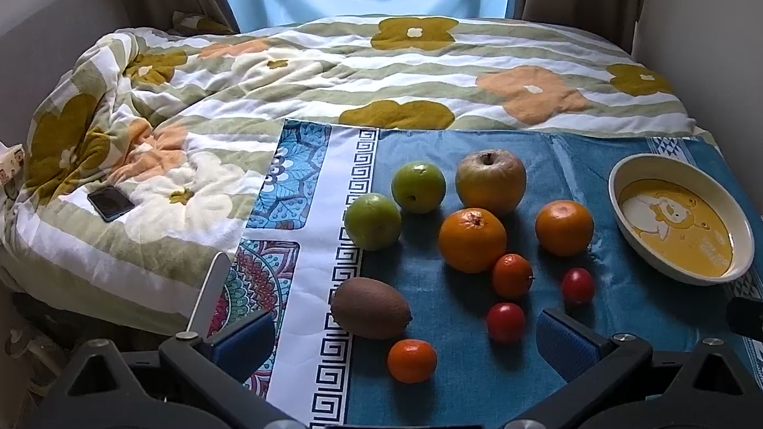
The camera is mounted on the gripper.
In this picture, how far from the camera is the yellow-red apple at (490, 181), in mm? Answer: about 389 mm
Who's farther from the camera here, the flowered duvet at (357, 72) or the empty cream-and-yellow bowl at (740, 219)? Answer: the flowered duvet
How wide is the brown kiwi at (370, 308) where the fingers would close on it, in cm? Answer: about 6 cm
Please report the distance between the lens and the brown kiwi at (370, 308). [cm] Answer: about 31 cm
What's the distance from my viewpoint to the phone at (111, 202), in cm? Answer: about 73 cm
